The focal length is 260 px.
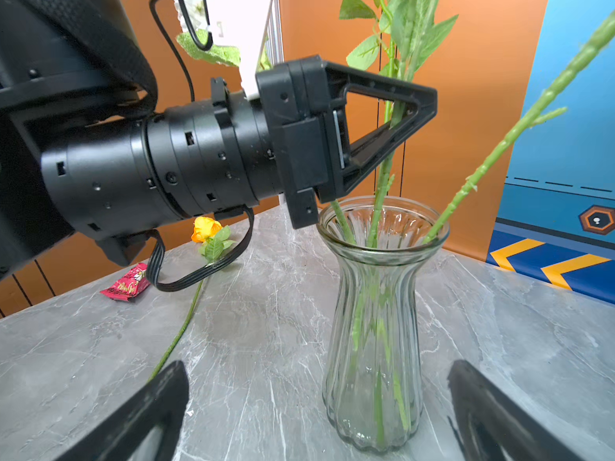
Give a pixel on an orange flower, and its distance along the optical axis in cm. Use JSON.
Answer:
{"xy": [205, 227], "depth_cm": 63.3}

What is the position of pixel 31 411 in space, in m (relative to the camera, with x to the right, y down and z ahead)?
(-0.320, 0.198, 0.327)

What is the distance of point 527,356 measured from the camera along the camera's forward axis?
0.33m

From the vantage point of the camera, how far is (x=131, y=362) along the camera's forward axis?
376 mm

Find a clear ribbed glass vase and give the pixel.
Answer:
(378, 320)

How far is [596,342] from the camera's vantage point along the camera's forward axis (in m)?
0.34

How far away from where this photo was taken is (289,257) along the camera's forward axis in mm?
574

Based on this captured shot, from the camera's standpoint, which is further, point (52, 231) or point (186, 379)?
point (52, 231)

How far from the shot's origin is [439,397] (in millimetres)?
299

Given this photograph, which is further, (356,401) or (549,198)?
(549,198)

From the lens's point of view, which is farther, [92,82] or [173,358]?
[173,358]

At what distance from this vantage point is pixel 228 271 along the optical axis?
54.3cm

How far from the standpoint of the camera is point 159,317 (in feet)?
1.46

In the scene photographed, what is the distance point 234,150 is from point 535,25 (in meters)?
0.53

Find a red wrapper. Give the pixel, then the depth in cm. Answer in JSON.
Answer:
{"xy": [125, 284], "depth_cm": 50.9}

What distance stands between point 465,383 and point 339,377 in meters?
0.18

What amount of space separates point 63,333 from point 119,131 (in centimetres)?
46.3

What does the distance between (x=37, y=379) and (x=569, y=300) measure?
0.78 meters

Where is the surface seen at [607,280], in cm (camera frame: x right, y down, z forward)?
(49.6, 7.8, 41.8)

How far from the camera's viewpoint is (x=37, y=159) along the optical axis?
12.4 centimetres
